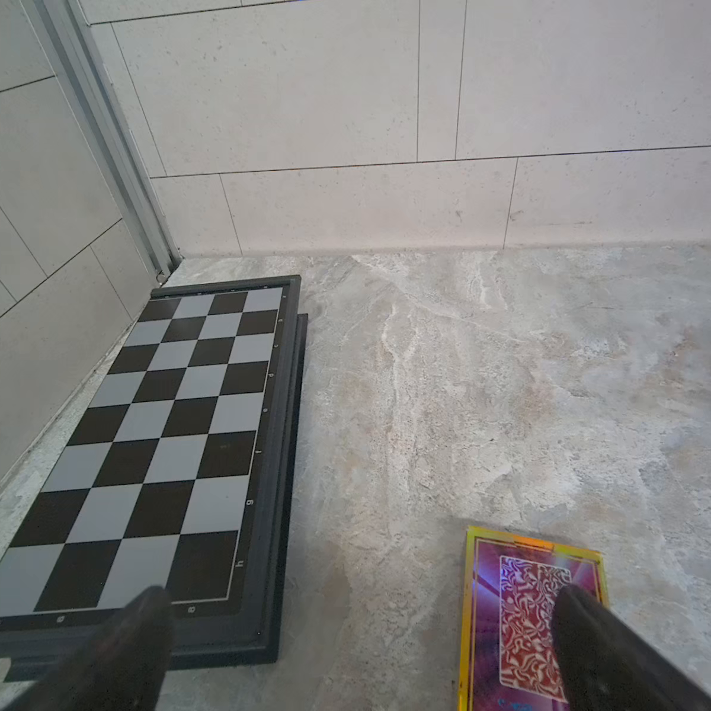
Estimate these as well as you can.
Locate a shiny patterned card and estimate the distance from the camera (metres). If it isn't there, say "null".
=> (531,615), 0.162 meters
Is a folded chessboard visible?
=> Yep.
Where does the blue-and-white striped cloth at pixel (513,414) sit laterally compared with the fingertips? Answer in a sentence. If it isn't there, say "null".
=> null
